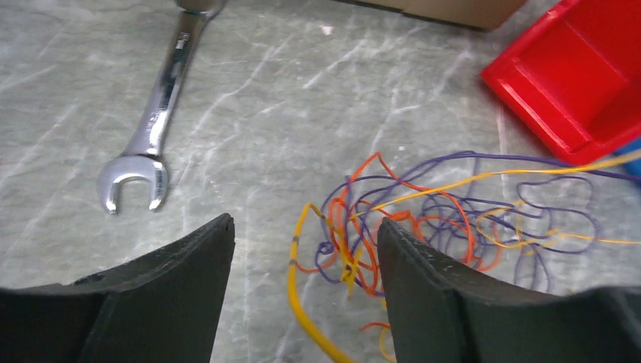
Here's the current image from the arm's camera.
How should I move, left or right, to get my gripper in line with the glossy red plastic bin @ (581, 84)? right
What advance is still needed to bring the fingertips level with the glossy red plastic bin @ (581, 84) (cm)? around 22.0 centimetres
